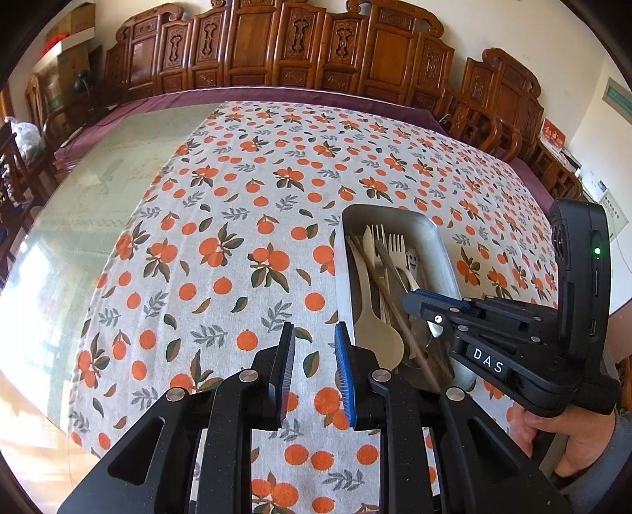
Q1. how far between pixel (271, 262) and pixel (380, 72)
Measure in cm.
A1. Close to 122.6cm.

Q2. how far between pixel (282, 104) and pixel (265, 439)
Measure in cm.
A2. Close to 69.2cm.

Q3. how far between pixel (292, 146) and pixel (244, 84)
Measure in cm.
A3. Close to 96.5cm.

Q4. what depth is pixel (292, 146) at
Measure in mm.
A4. 411mm or so.

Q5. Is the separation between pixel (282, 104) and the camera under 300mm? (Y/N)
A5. N

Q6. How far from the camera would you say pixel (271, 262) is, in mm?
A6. Pixel (271, 262) sits about 270mm away.

